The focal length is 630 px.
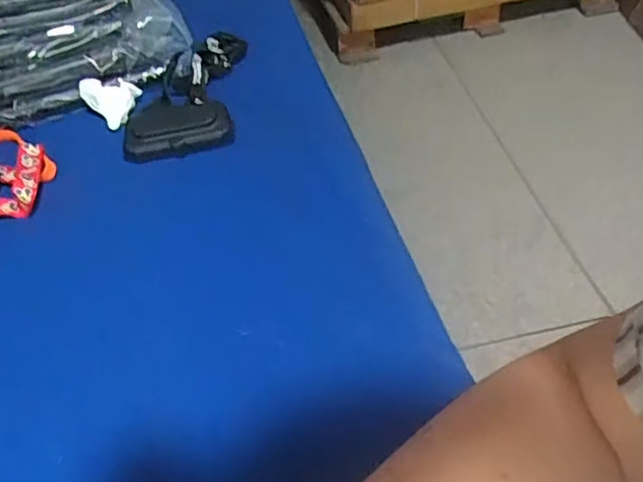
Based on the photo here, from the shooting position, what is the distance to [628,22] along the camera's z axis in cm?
229.9

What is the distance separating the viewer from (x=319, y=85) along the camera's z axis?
705mm

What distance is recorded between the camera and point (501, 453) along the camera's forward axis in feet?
1.077

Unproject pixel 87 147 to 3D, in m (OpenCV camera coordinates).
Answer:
(-0.244, -0.098, 0.658)

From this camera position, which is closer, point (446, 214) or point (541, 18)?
point (446, 214)

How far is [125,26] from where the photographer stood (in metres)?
0.681

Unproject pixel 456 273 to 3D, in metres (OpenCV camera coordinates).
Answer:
(0.312, 0.075, 1.456)

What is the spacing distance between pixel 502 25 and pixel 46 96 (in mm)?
2070

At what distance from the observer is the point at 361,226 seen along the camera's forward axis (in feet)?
1.801

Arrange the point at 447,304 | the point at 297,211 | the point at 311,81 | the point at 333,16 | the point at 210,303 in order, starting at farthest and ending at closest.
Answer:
the point at 333,16 → the point at 447,304 → the point at 311,81 → the point at 297,211 → the point at 210,303

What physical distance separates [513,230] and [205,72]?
105.4 cm

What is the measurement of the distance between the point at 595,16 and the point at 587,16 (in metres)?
0.030

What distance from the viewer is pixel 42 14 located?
0.654m

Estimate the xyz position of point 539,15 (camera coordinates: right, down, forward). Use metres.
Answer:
(0.822, -0.851, 2.383)

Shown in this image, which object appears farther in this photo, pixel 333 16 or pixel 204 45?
pixel 333 16

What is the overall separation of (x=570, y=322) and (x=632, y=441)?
1.155 metres

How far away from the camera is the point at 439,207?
162.6 cm

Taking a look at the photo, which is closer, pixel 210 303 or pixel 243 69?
pixel 210 303

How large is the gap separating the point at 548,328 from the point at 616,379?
1118mm

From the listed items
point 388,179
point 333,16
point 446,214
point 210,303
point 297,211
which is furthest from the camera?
point 333,16

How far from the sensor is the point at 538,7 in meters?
2.392

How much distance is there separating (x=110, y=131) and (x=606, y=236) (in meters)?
1.334

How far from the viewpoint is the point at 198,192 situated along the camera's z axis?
0.591m
